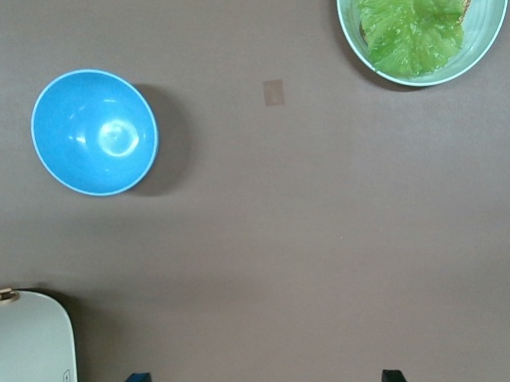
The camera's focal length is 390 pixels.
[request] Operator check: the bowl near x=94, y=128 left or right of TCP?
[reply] left
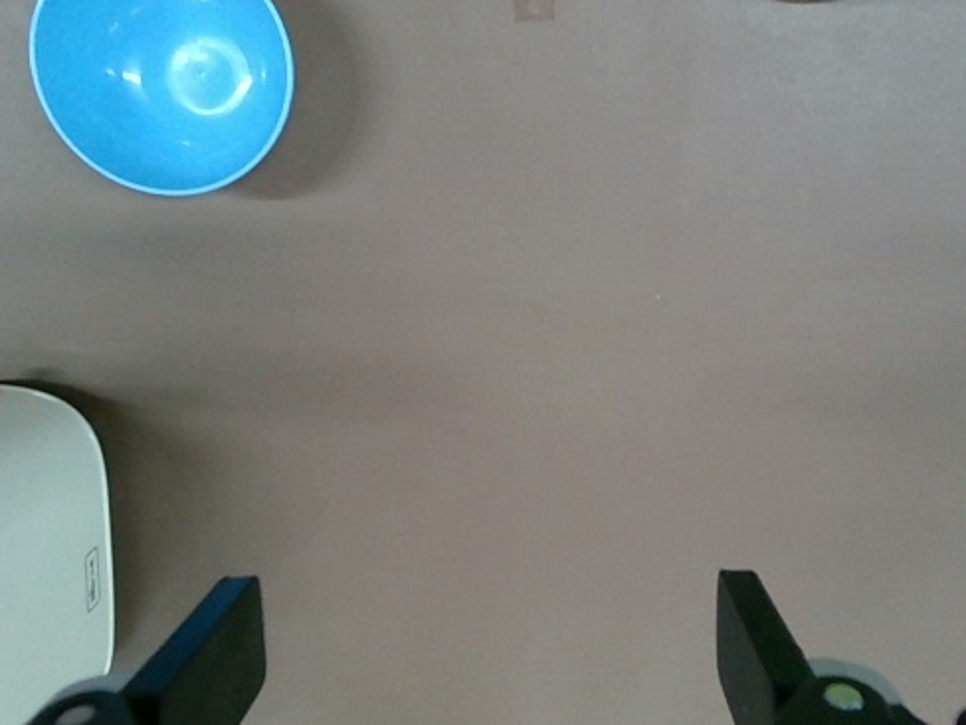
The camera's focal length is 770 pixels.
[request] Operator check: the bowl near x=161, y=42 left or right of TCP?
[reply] left
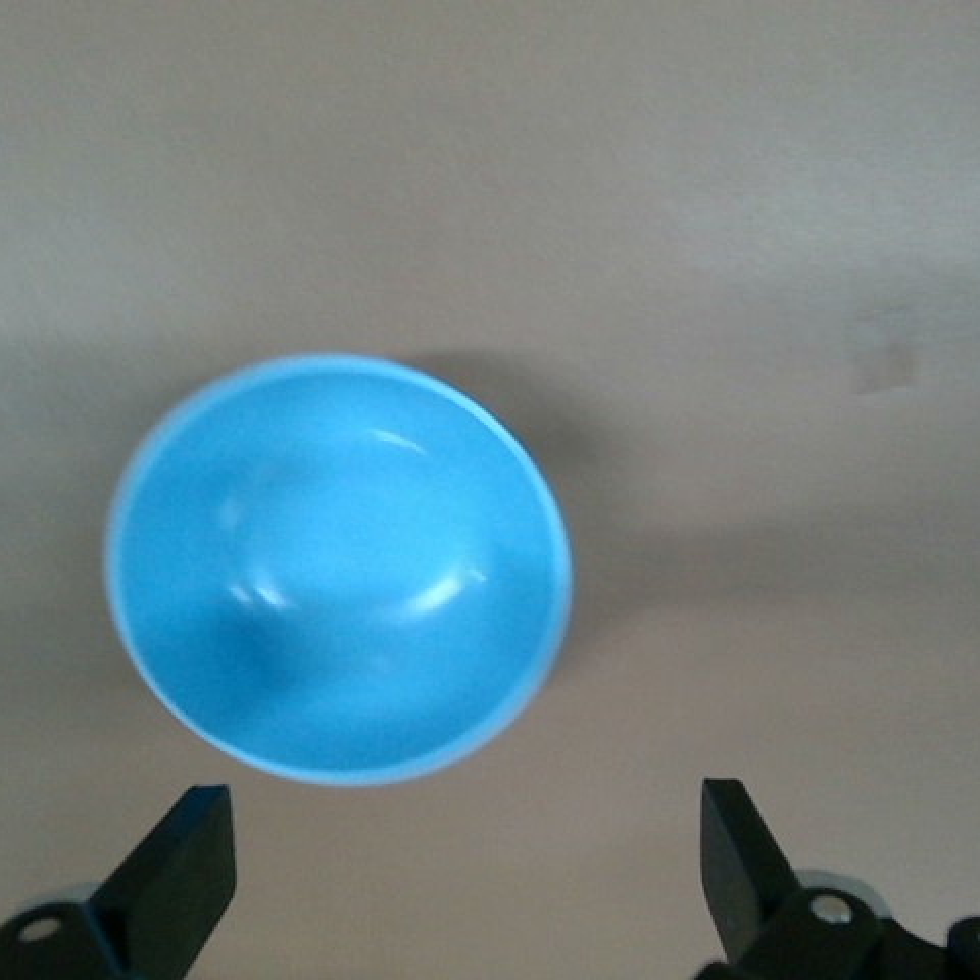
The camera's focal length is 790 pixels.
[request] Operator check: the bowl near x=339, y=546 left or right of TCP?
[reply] left
